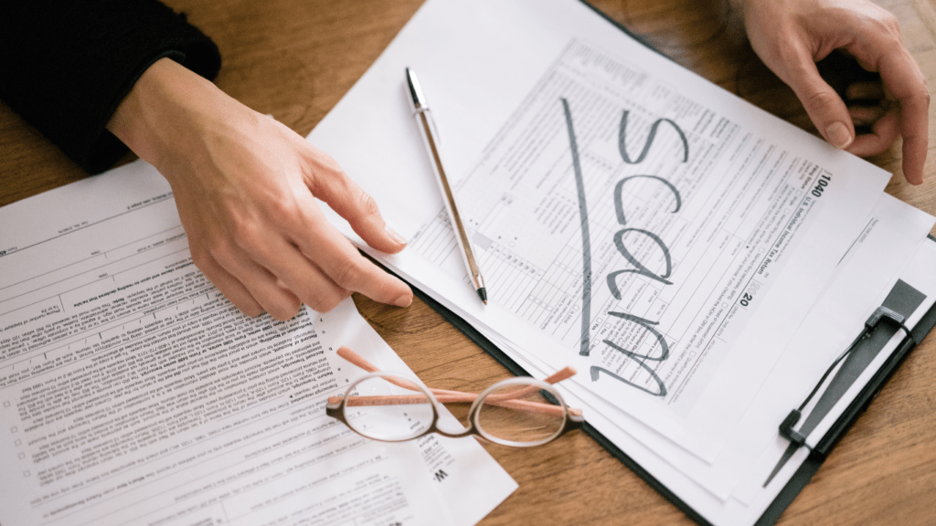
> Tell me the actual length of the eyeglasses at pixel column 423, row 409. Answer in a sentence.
The estimate for the length of the eyeglasses at pixel column 423, row 409 is 0.129 metres.
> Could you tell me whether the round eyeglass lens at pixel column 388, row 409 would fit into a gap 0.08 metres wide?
Yes
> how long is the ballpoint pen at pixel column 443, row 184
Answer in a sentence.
The real-world length of the ballpoint pen at pixel column 443, row 184 comes to approximately 0.147 metres.
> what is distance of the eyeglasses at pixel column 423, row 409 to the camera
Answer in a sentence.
Seen from the camera, the eyeglasses at pixel column 423, row 409 lies at a depth of 0.319 metres.
